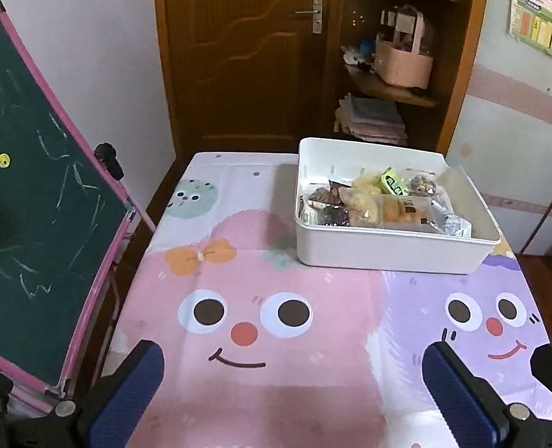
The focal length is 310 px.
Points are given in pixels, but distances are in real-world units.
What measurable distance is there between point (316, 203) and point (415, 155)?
238 millimetres

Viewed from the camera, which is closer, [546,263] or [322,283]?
[322,283]

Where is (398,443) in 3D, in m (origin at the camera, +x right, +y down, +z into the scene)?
(0.134, 0.238, 0.255)

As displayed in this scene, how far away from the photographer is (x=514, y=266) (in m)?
0.44

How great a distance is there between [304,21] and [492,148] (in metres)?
1.03

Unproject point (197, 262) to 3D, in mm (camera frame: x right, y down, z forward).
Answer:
(-119, 57, 453)

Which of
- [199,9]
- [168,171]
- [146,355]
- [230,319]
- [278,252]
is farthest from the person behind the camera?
[168,171]

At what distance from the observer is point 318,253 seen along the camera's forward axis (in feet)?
1.35

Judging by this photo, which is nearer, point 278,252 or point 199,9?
point 278,252

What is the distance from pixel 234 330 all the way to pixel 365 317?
0.17 meters

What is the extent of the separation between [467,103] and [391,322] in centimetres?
90.8

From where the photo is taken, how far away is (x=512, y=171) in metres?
1.02

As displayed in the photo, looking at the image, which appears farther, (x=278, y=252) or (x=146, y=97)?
(x=146, y=97)

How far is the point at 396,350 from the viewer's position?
1.129 ft

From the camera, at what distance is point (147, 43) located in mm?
1233

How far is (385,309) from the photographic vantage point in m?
0.39

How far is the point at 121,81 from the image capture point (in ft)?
3.57

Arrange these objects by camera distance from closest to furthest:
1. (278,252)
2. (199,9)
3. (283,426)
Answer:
(283,426) < (278,252) < (199,9)

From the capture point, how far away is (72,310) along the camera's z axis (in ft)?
1.64

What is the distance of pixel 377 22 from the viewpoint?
1211mm

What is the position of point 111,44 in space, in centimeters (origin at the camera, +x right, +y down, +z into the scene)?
(-65.4, -72.9, 94.6)

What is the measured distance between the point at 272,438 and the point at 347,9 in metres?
1.60

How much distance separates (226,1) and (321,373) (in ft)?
5.20
